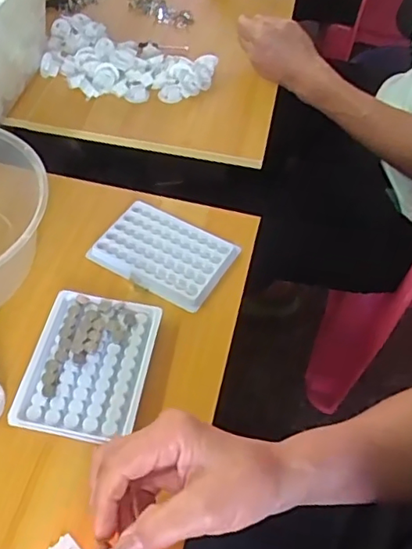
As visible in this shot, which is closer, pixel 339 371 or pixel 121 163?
pixel 121 163

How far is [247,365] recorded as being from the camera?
3.619ft

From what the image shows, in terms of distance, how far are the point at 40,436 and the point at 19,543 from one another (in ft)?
0.242

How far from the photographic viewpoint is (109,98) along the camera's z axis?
2.344 ft

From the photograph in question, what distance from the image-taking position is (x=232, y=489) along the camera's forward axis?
0.323m

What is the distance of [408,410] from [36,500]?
28.1cm

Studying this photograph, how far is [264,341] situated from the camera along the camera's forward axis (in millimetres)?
1149

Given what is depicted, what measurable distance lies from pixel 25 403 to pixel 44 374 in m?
0.027

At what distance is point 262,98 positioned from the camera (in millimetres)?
759

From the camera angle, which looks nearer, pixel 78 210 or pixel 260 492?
pixel 260 492

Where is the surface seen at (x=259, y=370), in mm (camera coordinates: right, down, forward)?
(103, 188, 1106)

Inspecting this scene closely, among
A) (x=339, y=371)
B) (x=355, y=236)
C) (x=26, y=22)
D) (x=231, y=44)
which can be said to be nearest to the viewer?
(x=26, y=22)

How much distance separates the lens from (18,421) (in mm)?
428

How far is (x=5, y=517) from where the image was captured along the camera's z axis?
39.3cm

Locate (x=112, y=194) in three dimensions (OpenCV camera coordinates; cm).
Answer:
(-10.5, -9.0, 60.8)

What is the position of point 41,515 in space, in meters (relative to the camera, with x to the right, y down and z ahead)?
(-0.118, 0.173, 0.394)

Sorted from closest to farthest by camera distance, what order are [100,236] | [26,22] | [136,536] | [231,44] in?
1. [136,536]
2. [100,236]
3. [26,22]
4. [231,44]

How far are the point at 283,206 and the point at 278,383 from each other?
397 millimetres

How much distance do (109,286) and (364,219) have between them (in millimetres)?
478

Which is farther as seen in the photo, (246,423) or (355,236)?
(246,423)

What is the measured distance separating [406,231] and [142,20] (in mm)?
534

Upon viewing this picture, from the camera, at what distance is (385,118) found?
0.672 meters

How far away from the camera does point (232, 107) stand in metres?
0.737
